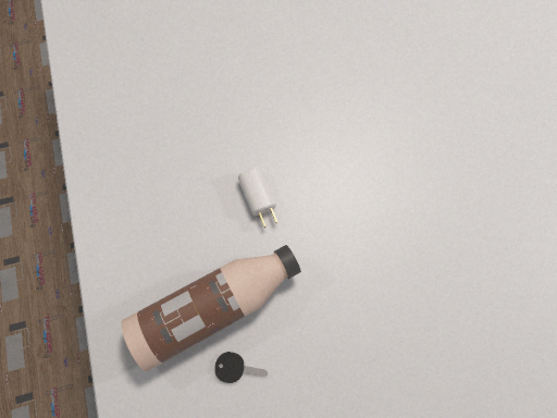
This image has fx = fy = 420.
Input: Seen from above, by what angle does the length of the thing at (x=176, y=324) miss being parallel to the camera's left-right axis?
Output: 29 degrees
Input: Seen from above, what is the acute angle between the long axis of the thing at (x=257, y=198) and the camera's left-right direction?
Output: 68 degrees
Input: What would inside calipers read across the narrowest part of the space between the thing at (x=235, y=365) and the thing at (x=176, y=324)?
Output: 2 centimeters
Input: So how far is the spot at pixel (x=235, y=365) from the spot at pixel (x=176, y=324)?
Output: 7 centimeters
